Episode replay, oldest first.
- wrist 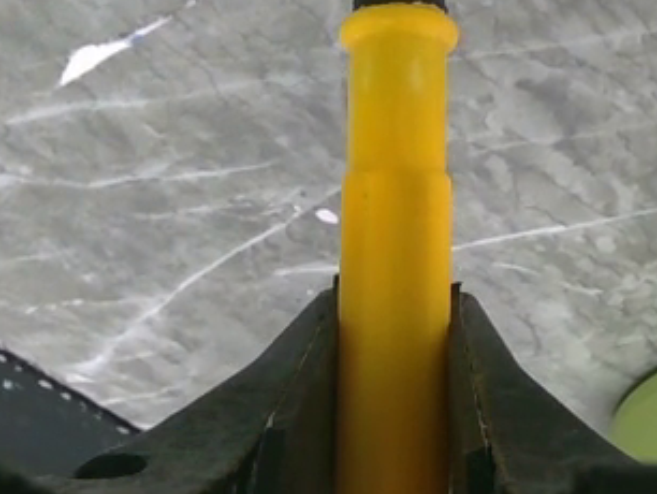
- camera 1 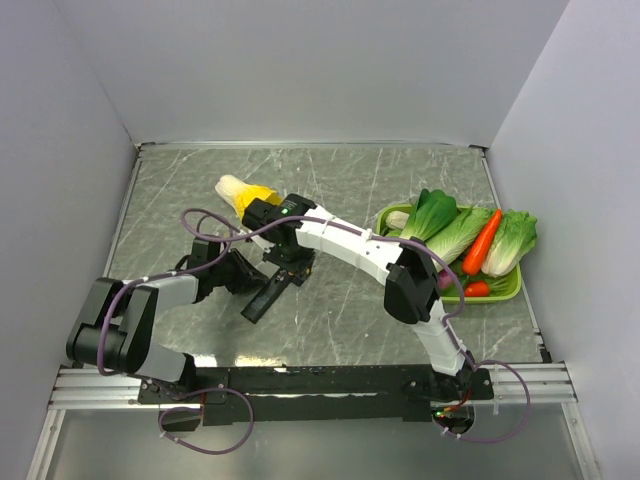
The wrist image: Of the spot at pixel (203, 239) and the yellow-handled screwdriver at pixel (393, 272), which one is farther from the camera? Ranking the yellow-handled screwdriver at pixel (393, 272) and the spot at pixel (203, 239) by depth, the farther comes out as the spot at pixel (203, 239).
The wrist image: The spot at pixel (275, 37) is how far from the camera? The spot at pixel (275, 37) has a depth from the camera of 0.228 metres.
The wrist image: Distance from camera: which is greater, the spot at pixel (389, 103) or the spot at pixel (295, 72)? Looking at the spot at pixel (389, 103) and the spot at pixel (295, 72), the one further back is the spot at pixel (295, 72).
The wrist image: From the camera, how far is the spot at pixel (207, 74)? The camera sees the spot at pixel (207, 74) at a depth of 0.236 metres.
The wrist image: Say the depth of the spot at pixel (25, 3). Measured from the camera, the spot at pixel (25, 3) is 0.220 metres away.
